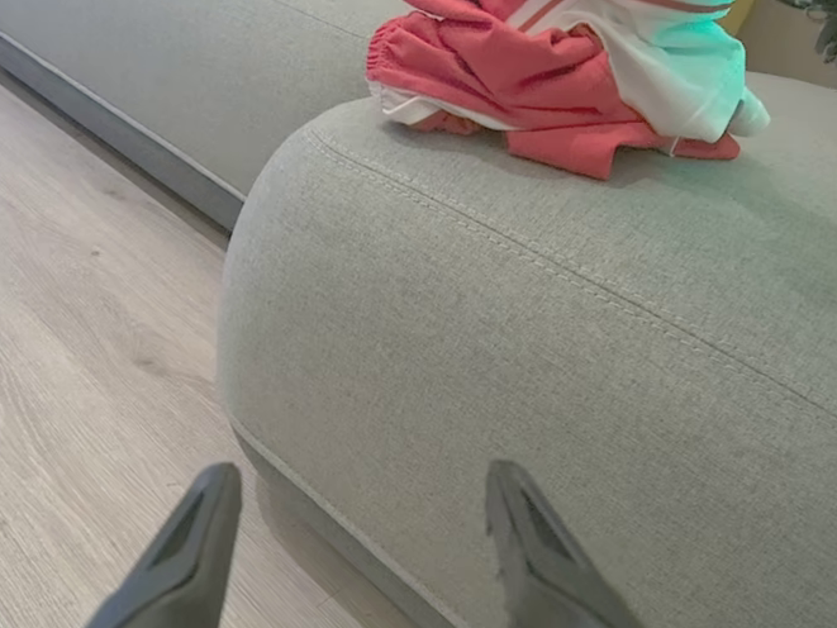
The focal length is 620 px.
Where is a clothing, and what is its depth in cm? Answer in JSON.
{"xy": [561, 70], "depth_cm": 31.5}
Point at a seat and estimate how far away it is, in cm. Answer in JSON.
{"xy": [713, 413], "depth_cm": 25.5}
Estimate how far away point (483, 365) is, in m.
0.31
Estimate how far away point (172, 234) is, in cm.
89.9
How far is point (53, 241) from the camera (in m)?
0.82
